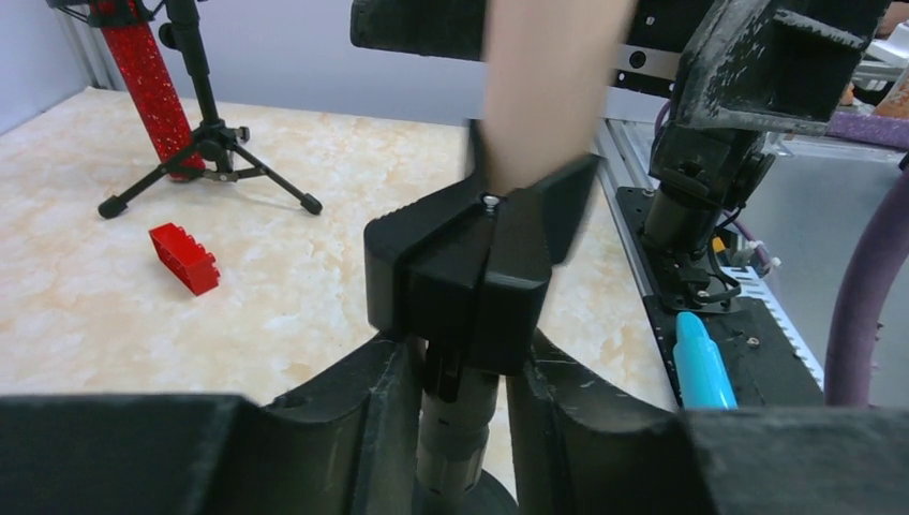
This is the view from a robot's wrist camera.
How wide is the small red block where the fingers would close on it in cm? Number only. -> 3.2
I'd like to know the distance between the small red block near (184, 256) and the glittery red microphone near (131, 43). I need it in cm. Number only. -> 20.9
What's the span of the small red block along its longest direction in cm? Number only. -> 7.1
